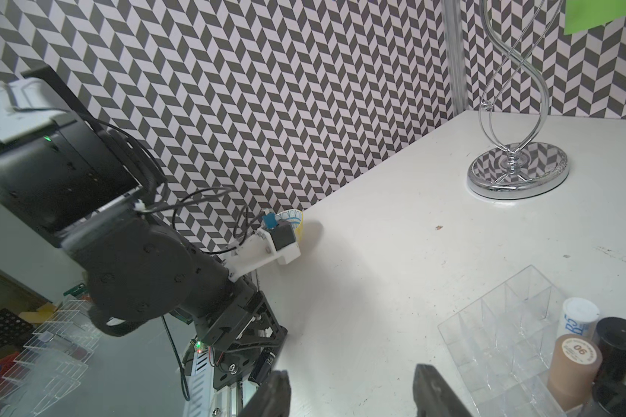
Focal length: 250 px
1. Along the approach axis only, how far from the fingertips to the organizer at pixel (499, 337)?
12.9 centimeters
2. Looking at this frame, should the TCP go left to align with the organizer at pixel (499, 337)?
no
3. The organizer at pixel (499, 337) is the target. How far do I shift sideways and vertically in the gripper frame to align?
right 16.9 centimeters, then down 12.0 centimeters
